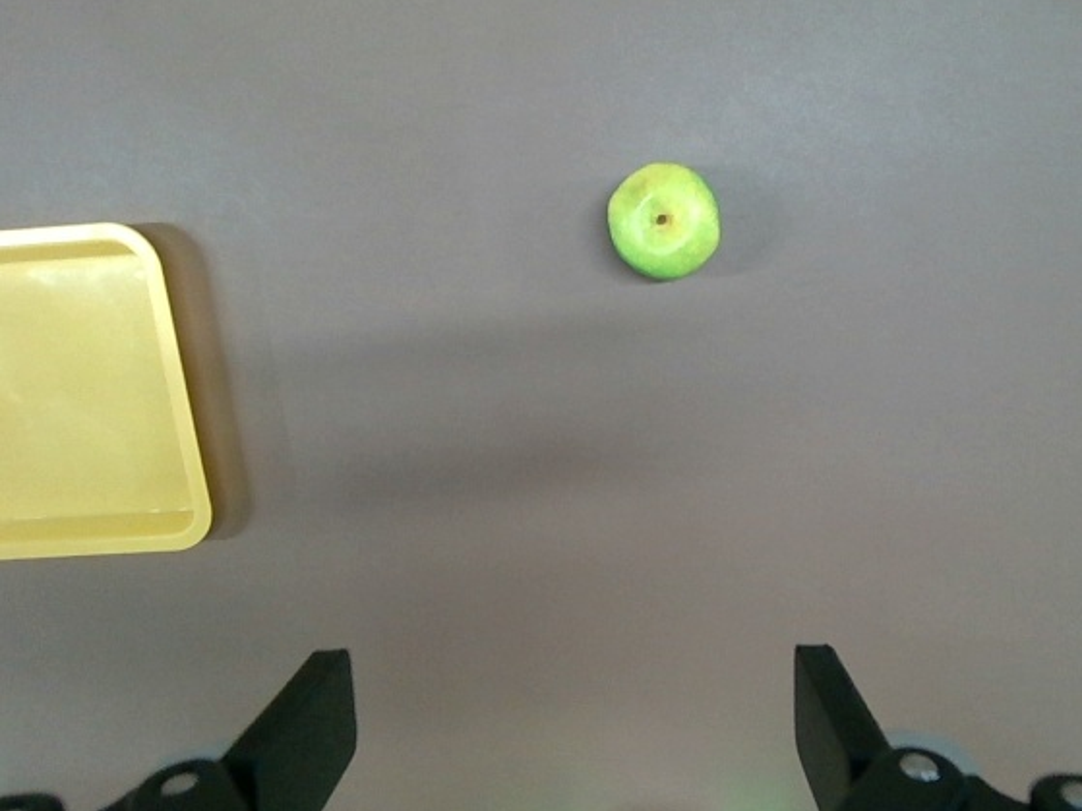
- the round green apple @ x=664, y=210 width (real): 7.2 cm.
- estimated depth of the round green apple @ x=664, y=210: 49.5 cm.
